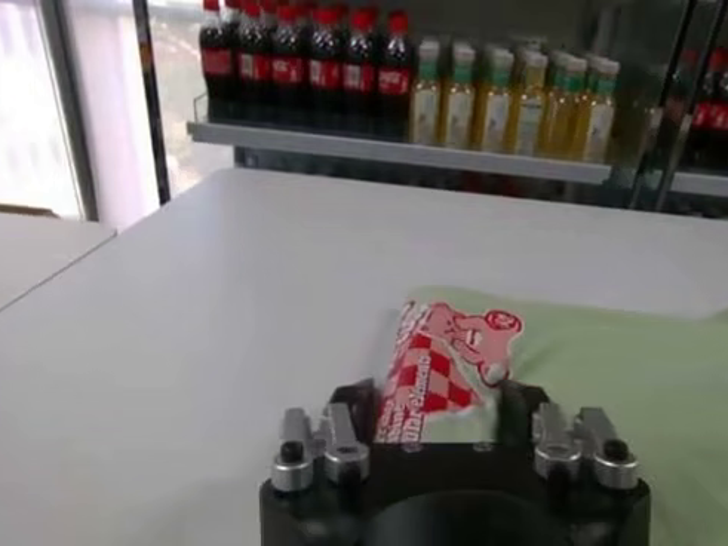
The camera is separated from the point at (x=584, y=279) by 359 millimetres.
Along the camera's viewing axis, the point at (x=70, y=155) is 1837 millimetres out.
Depth comparison of the point at (x=153, y=456) and the point at (x=83, y=264): the farther is the point at (x=83, y=264).
Going straight from the point at (x=178, y=496) to the point at (x=83, y=264) covers 204 millimetres.
Of the two, the point at (x=178, y=496) and the point at (x=138, y=25), the farther is the point at (x=138, y=25).
In camera coordinates, the point at (x=89, y=98) has a depth of 1756 millimetres.
